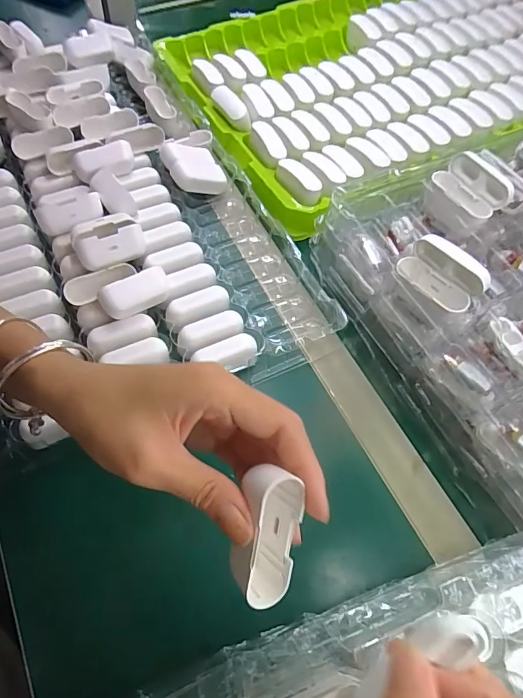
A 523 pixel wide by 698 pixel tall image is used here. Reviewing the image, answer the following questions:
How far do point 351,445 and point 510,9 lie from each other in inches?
28.12

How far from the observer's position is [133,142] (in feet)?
1.678

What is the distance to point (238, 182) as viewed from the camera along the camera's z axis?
53.1cm

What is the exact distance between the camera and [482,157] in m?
0.422

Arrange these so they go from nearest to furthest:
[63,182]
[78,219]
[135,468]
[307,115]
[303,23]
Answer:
[135,468], [78,219], [63,182], [307,115], [303,23]

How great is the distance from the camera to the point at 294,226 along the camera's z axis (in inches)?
19.81

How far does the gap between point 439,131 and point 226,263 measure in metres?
0.306

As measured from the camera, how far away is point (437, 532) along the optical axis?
1.066 ft

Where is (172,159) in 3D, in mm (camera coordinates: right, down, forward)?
(-99, -197, 483)

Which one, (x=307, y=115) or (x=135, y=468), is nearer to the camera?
(x=135, y=468)

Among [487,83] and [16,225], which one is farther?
[487,83]

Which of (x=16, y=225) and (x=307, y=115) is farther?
(x=307, y=115)

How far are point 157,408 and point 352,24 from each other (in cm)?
68.4

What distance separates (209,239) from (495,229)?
0.277m

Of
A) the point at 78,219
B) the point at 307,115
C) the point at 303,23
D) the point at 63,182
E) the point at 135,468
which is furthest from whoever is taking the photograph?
the point at 303,23

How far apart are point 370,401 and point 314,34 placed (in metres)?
0.573

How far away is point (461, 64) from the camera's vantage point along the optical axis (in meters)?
0.640

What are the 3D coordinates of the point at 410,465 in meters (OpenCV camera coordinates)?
(0.124, 0.102, 0.364)

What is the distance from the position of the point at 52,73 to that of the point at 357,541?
0.627 metres

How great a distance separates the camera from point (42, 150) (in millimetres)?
480

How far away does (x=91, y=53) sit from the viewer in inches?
23.39

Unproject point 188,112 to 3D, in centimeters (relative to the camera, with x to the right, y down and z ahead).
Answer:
(-9.7, -29.5, 58.6)

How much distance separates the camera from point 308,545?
35.2 cm
